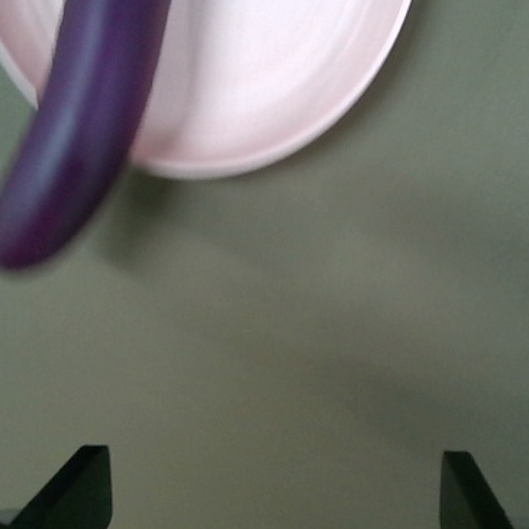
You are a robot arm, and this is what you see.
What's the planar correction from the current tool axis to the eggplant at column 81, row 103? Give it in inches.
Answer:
left 3.0 in, then up 4.7 in
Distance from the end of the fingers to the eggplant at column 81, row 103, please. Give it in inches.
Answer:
approx. 6.0 in
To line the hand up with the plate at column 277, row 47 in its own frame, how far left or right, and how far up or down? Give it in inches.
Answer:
left 0.2 in, then up 6.1 in
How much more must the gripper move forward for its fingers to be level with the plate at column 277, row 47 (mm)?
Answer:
approx. 101 mm
